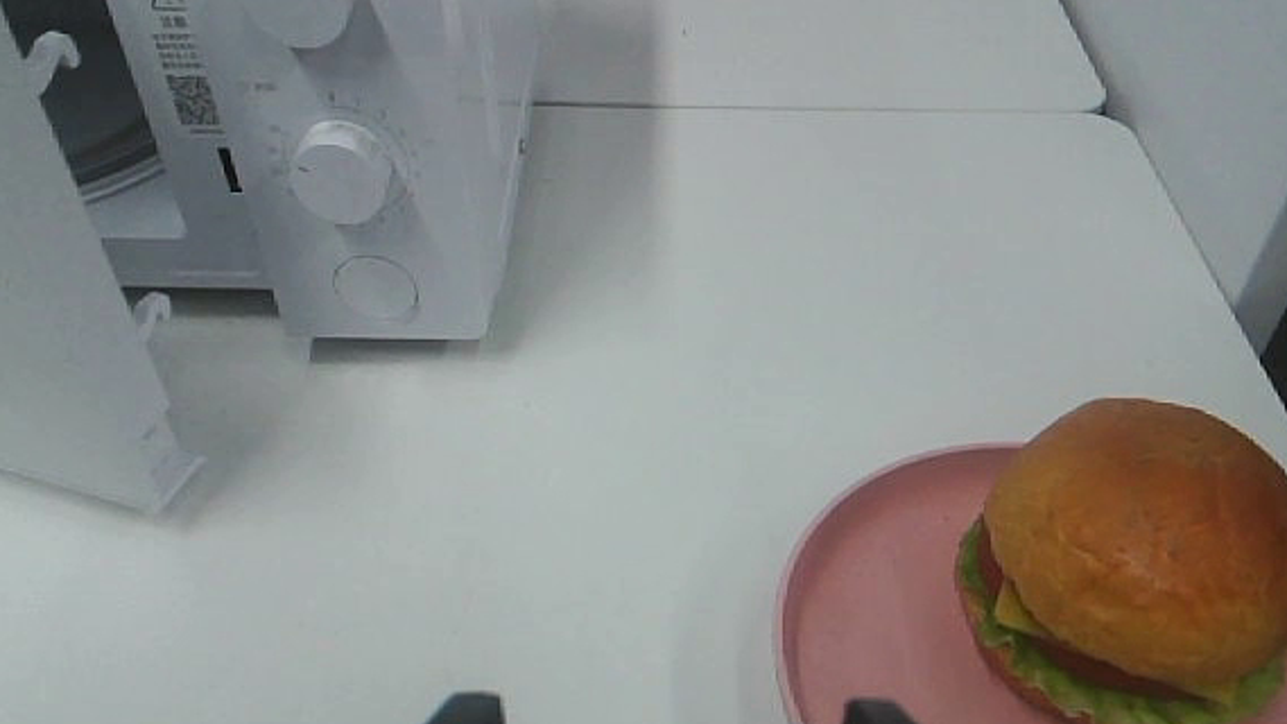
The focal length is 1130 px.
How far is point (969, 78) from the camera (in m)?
0.719
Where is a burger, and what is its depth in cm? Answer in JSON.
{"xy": [1138, 566], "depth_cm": 34.4}
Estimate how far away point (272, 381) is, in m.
0.525
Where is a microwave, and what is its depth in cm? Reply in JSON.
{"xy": [304, 139], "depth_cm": 43.6}
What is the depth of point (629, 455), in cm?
49.3
